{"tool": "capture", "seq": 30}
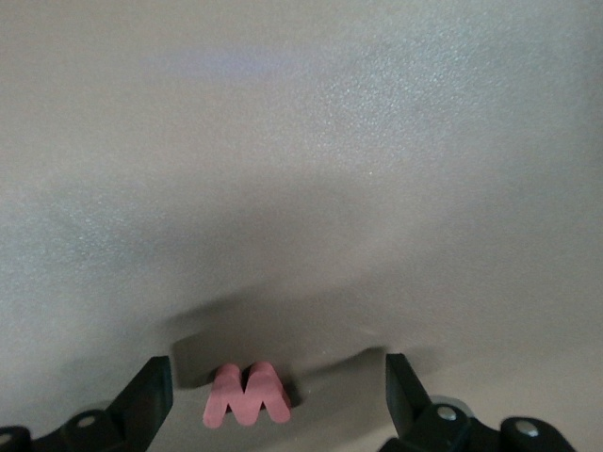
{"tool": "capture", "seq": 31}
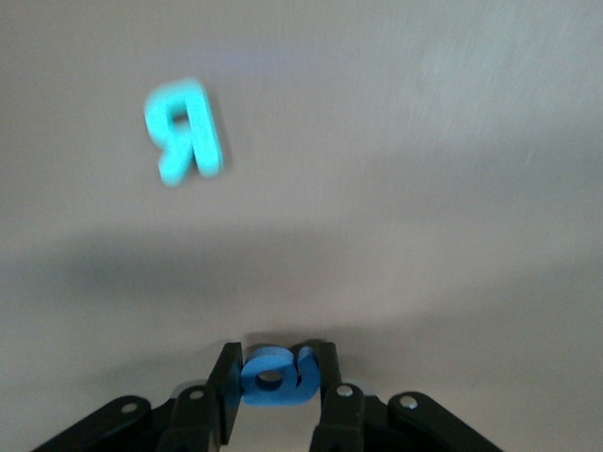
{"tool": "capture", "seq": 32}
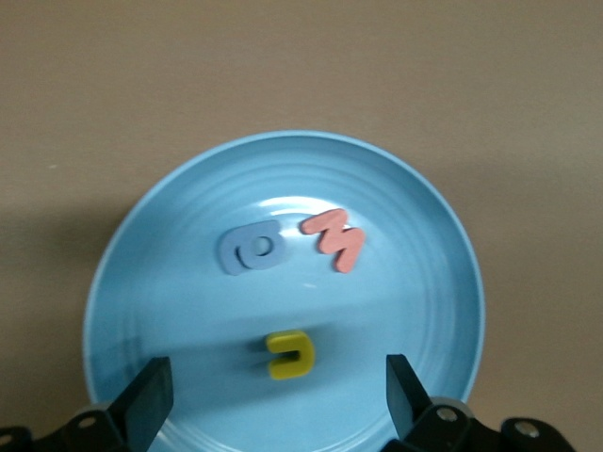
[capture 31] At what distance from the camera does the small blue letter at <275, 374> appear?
About 0.155 m from the camera.
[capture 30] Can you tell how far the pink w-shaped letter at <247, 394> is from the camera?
0.145 m, roughly.
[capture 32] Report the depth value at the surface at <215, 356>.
It's roughly 0.187 m from the lens.
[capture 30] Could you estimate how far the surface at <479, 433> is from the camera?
It's 0.101 m away.
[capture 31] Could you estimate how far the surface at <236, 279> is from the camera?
Depth: 0.163 m.
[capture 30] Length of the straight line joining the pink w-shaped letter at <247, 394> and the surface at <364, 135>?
Roughly 0.112 m.
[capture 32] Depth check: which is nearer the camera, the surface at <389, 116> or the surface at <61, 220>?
The surface at <61, 220>.
